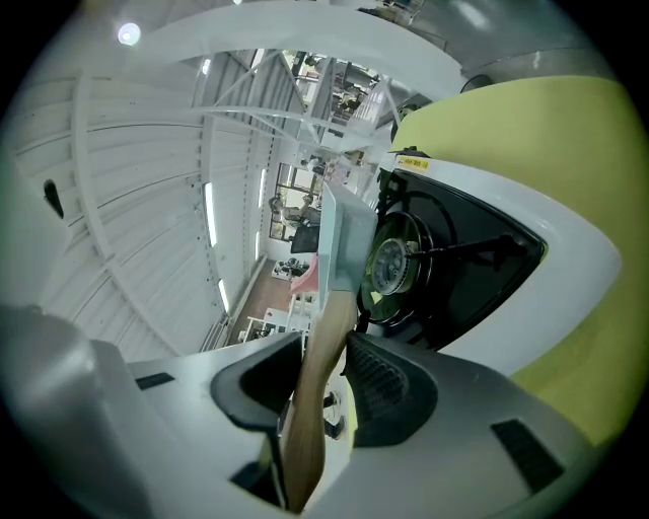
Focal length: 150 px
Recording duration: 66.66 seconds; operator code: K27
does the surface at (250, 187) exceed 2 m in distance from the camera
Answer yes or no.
yes
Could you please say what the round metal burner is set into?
A shiny black panel
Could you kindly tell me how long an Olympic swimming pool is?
50 metres
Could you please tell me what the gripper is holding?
It is holding a light-blue item, which looks like a pan, by its wooden handle.
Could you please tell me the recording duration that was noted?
66.66 seconds
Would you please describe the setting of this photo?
It is a large indoor space with white ribbed walls, metal beams and bright strip lights.
